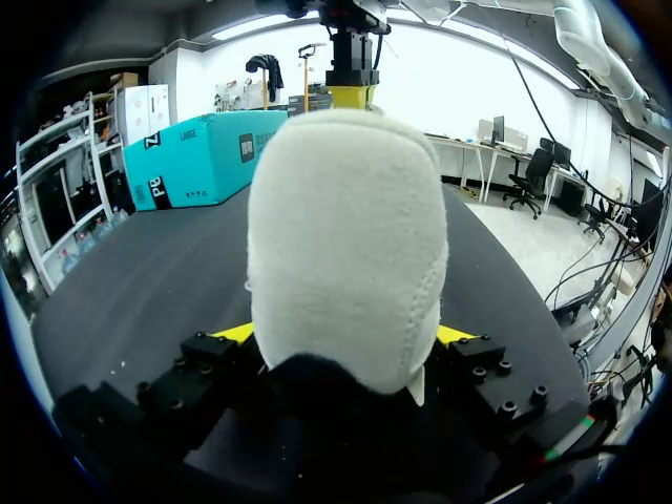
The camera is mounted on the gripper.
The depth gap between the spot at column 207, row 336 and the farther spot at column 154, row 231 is 18.6 cm.
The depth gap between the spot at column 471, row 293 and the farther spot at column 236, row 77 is 218.9 cm.
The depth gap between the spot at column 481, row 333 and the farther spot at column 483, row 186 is 234.5 cm.
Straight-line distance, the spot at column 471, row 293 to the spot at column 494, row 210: 276.7 cm.
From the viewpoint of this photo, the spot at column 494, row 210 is 225.2 cm away.
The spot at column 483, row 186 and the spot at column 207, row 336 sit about 318.9 cm from each other.
